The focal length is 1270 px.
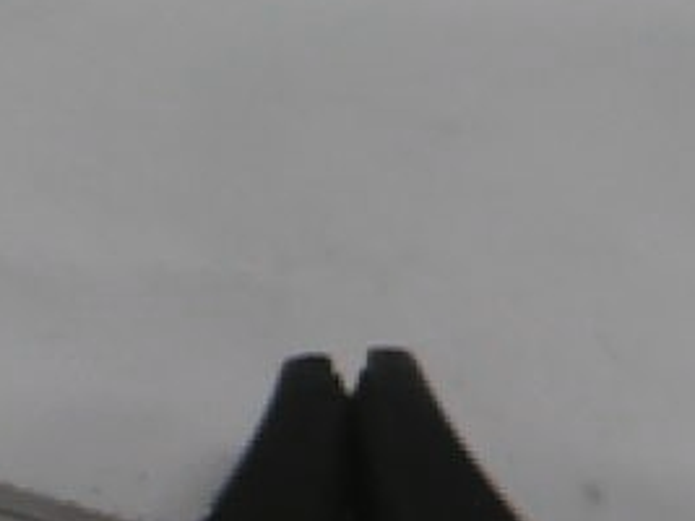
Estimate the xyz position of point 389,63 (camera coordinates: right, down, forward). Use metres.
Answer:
(0.006, -0.027, 0.171)

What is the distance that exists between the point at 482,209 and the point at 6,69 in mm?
67

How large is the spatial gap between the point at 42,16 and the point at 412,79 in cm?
5.1

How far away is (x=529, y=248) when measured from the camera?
6.64 inches

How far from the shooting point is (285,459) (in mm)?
95

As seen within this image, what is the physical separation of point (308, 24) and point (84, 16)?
3.1 cm

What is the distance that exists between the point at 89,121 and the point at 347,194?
0.036 meters

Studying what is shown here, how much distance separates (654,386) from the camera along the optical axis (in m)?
0.167

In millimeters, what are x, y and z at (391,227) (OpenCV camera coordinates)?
(6, -4, 169)

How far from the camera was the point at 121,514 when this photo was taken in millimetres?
163

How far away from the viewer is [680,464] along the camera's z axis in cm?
16.5

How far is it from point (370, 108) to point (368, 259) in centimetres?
2.0

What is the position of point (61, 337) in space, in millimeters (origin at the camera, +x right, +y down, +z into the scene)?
(-37, 10, 168)

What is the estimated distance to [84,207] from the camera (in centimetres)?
17.1

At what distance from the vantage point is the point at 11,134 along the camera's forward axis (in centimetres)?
17.2

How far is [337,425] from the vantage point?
3.91 inches

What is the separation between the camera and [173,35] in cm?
17.2
